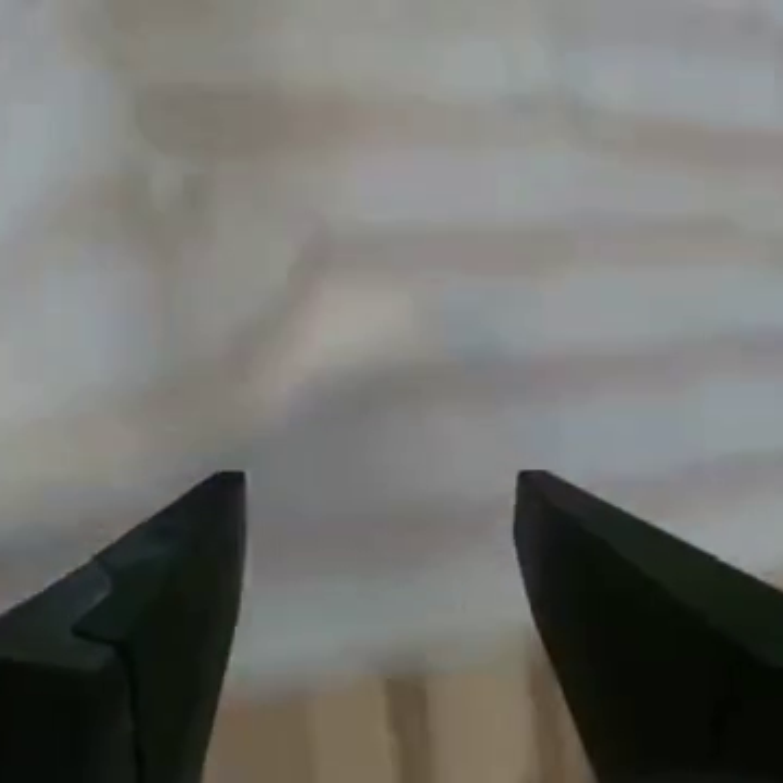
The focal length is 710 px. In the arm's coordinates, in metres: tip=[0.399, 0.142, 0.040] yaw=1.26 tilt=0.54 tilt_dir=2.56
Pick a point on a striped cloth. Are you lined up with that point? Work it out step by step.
Striped cloth: at (77, 251)
Going straight down, the gripper lands at: (332, 511)
Offset right in the image ≈ -0.056 m
Offset up in the image ≈ 0.054 m
Image right, in the arm's axes = (cos(yaw), sin(yaw)) = (cos(1.26), sin(1.26)) = (0.306, 0.952)
Image up, in the arm's axes = (-sin(yaw), cos(yaw)) = (-0.952, 0.306)
Move = offset right × image right + offset up × image up = -0.056 × (0.306, 0.952) + 0.054 × (-0.952, 0.306) = (-0.069, -0.037) m
Goal = tip + move = (0.399, 0.142) + (-0.069, -0.037) = (0.330, 0.105) m
Length of the move = √((-0.069)² + (-0.037)²) = 0.078 m
Lined up (within 0.02 m)? 0.078 ≥ 0.02, so no
